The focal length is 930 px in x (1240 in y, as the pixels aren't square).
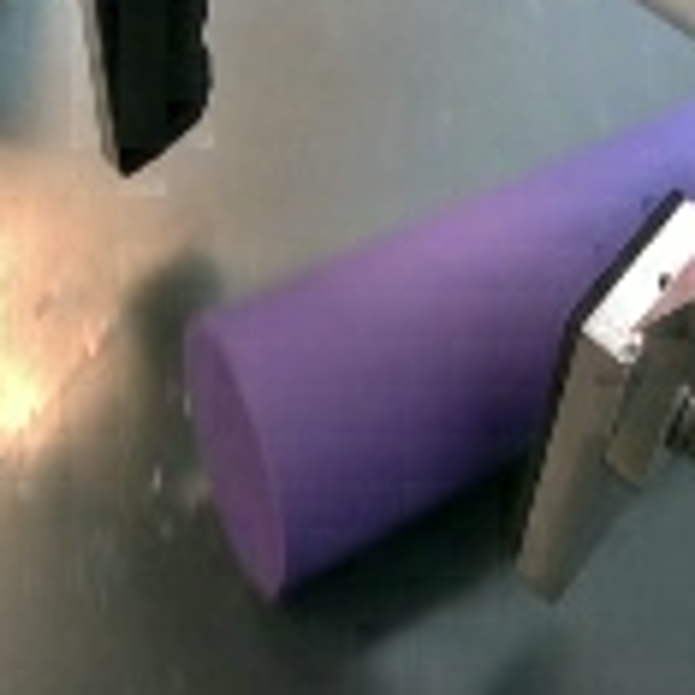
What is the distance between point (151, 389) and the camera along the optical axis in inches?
6.37

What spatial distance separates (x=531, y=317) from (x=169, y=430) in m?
0.062

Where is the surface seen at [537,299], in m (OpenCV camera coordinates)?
(0.028, -0.005, 0.140)

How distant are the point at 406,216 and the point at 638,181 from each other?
0.169 feet

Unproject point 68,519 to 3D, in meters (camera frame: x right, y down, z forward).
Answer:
(-0.045, 0.021, 0.146)

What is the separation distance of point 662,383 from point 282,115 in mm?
118

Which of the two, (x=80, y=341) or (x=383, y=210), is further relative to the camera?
(x=383, y=210)

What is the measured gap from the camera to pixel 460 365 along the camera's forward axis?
13.4 centimetres

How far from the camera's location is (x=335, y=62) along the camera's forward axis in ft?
0.710

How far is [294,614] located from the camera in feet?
0.463

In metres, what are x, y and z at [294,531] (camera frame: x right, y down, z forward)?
(-0.007, 0.019, 0.123)

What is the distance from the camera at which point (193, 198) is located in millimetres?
188

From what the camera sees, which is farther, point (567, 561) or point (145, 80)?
point (145, 80)

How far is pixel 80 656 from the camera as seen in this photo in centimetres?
13.4

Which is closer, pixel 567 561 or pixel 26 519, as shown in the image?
pixel 567 561

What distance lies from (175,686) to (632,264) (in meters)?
0.077

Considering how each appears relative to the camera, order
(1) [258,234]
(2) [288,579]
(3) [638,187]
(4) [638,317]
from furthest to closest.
(1) [258,234] → (3) [638,187] → (2) [288,579] → (4) [638,317]

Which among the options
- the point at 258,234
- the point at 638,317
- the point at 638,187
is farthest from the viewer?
the point at 258,234

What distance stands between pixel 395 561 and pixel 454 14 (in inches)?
4.70

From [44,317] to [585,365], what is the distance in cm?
10.2

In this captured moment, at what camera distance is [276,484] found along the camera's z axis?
12.1cm

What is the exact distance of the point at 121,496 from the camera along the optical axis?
0.149 metres

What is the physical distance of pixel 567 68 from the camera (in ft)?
0.731
